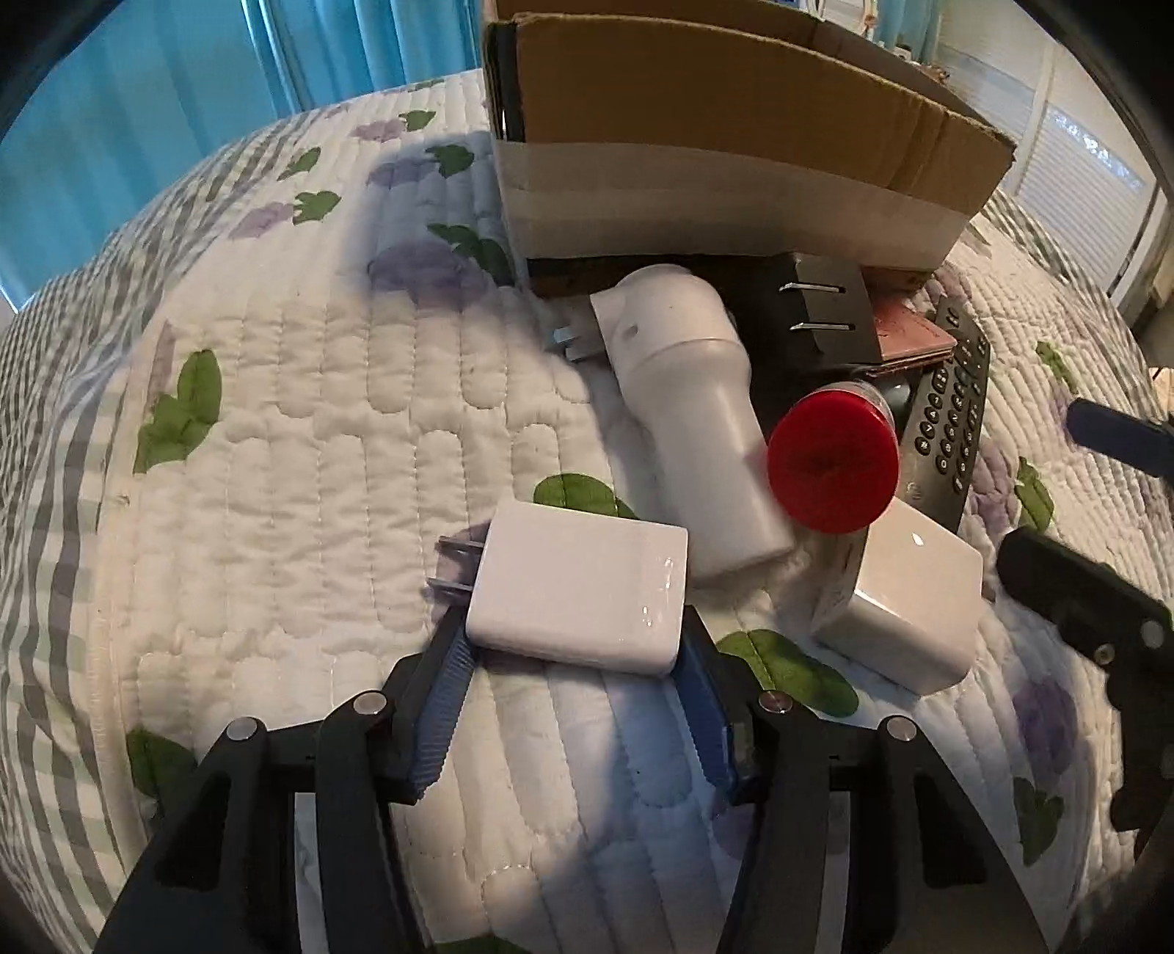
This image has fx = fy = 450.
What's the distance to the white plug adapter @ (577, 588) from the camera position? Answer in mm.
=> 103
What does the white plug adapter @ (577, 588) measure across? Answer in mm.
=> 49
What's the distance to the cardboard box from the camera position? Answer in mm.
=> 90
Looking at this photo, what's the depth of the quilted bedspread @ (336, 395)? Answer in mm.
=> 116
